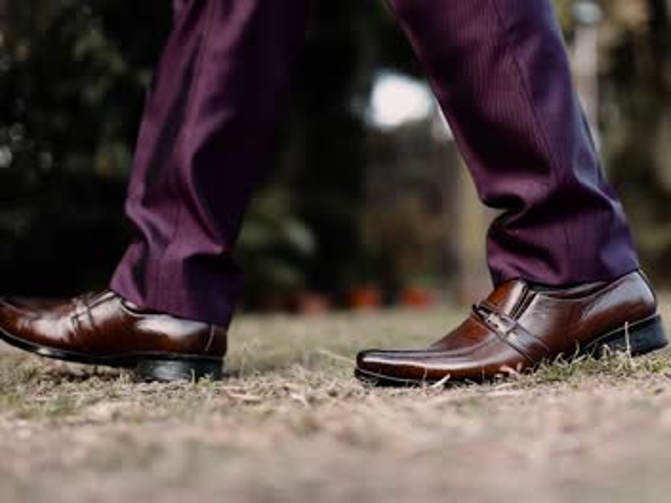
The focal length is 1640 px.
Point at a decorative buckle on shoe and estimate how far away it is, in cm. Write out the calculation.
Location: (513, 334)
Edges: (475, 305), (544, 357)
Apparent size = sqrt((544 - 475)^2 + (357 - 305)^2) = 86 px
Actual size: about 7.9 cm
Depth = focal length * actual size / apparent size = 1640 * 7.9 / 86 = 150.7 cm
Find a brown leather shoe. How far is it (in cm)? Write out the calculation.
Location: (528, 334)
Edges: (357, 372), (654, 303)
Apparent size = sqrt((654 - 357)^2 + (372 - 303)^2) = 305 px
Actual size: about 28.1 cm
Depth = focal length * actual size / apparent size = 1640 * 28.1 / 305 = 151.1 cm
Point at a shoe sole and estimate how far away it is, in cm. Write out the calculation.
Location: (595, 349)
Edges: (363, 380), (664, 334)
Apparent size = sqrt((664 - 363)^2 + (380 - 334)^2) = 304 px
Actual size: about 28.9 cm
Depth = focal length * actual size / apparent size = 1640 * 28.9 / 304 = 155.9 cm
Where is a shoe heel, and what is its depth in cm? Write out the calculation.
Location: (178, 370)
Edges: (134, 370), (222, 370)
Apparent size = 222 - 134 = 88 px
Actual size: about 8.4 cm
Depth = focal length * actual size / apparent size = 1640 * 8.4 / 88 = 156.5 cm
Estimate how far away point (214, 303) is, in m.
1.60
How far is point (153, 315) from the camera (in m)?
1.58
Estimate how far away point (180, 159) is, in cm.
157.6
